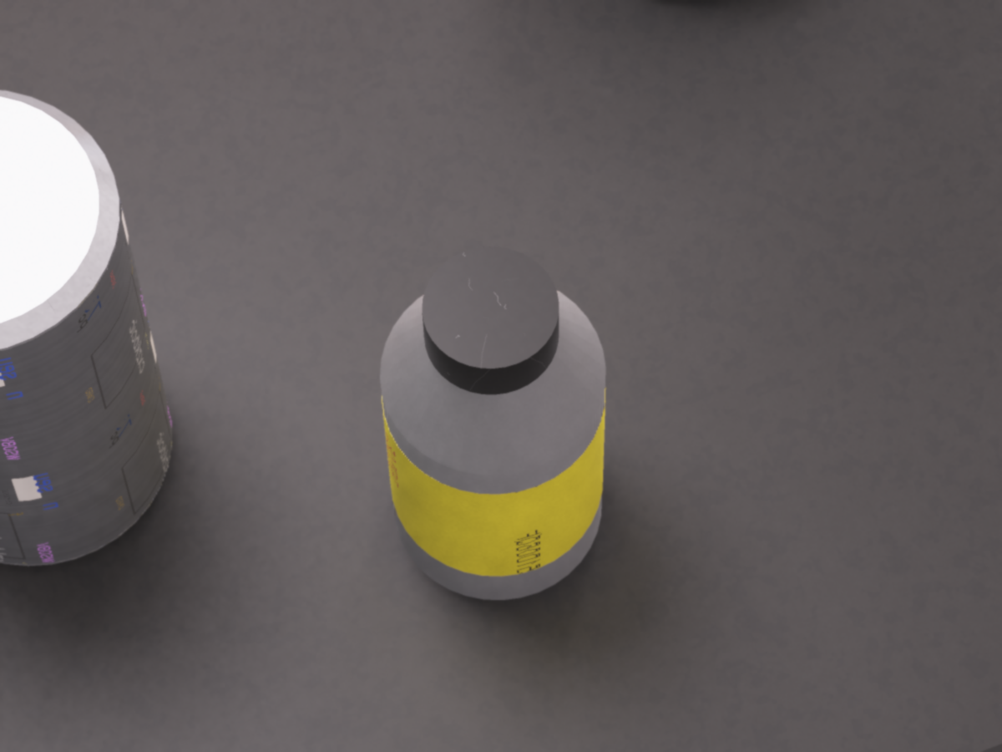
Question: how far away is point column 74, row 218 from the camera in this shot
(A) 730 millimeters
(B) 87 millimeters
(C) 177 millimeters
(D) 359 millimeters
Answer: (A)

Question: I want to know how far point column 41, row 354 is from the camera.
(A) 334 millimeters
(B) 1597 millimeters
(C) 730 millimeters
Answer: (C)

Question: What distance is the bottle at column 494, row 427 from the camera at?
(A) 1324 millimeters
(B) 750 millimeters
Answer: (B)

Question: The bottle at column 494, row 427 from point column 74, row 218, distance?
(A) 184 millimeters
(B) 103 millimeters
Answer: (B)

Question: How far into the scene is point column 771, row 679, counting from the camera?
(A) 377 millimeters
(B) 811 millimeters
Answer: (B)

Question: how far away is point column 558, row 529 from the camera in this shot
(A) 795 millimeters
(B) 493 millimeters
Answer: (A)

